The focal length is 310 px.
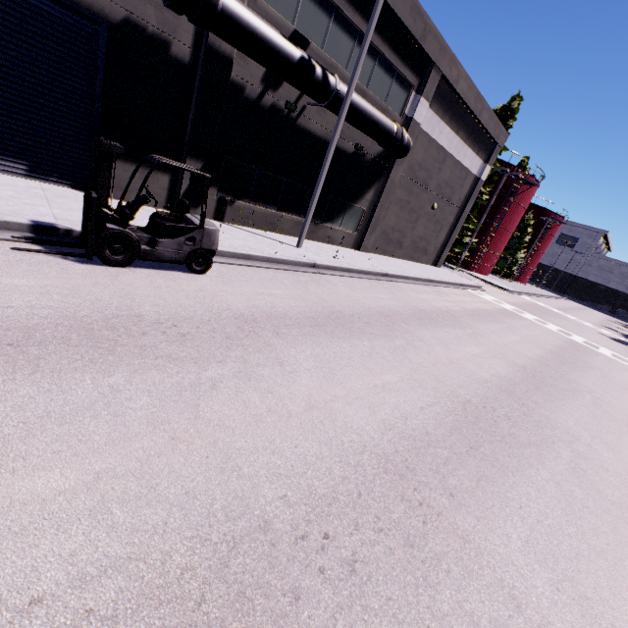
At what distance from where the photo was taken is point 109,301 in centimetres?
508

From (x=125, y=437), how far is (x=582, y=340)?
2458cm

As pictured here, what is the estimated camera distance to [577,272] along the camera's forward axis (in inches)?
2884

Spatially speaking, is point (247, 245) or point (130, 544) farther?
point (247, 245)

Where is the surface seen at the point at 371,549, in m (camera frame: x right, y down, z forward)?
(0.52, 2.13, 2.85)

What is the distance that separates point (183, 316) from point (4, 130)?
26.1 feet

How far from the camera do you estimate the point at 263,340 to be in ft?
18.6

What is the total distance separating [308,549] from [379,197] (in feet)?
59.4

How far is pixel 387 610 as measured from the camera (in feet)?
8.01

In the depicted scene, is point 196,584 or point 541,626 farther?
point 541,626

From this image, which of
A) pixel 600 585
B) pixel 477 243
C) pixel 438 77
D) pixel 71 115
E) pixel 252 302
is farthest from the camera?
pixel 477 243

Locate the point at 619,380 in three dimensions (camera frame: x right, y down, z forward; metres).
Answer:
(12.34, 2.67, 12.67)

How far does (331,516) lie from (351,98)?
45.7ft

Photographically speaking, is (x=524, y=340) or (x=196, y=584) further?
(x=524, y=340)

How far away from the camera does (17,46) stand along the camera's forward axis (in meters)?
7.63

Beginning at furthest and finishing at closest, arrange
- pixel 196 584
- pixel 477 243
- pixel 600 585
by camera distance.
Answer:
1. pixel 477 243
2. pixel 600 585
3. pixel 196 584

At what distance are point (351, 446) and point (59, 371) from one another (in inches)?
137

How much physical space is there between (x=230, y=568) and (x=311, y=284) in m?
8.25

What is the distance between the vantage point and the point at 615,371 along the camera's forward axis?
1403 cm

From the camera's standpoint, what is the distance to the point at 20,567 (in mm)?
1969

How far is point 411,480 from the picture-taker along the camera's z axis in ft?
12.4

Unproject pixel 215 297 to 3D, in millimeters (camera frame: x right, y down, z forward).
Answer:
(-2077, -341, 6613)

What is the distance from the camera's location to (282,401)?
429 cm
